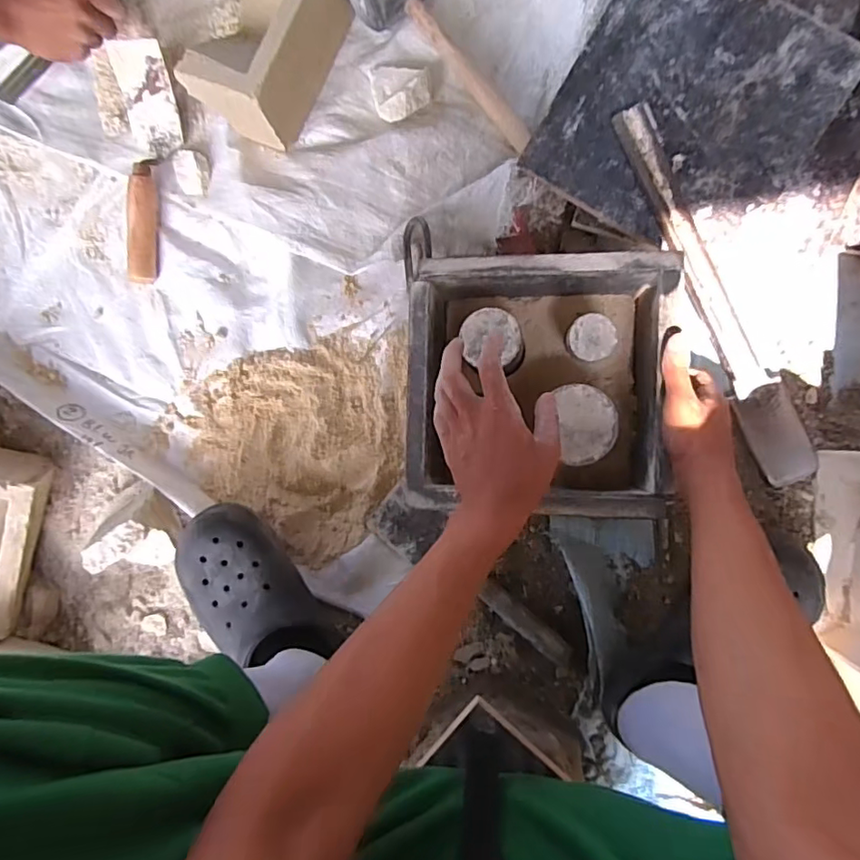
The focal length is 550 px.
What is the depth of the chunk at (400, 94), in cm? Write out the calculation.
Edges: (371, 94), (432, 94)
Real size ≈ 7.1 cm
Size in pixels = 432 − 371 = 61 px
Depth = focal length × real size ÷ size in pixels = 550 × 7.1 ÷ 61 = 64.0 cm
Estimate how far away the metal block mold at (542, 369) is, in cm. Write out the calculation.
Edges: (550, 253), (550, 514)
Real size ≈ 26.1 cm
Size in pixels = 514 − 253 = 261 px
Depth = focal length × real size ÷ size in pixels = 550 × 26.1 ÷ 261 = 55.0 cm
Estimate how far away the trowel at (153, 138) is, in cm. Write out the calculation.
Edges: (134, 38), (156, 279)
Real size ≈ 28.8 cm
Size in pixels = √((156 − 134)² + (279 − 38)²) = 242 px
Depth = focal length × real size ÷ size in pixels = 550 × 28.8 ÷ 242 = 65.5 cm
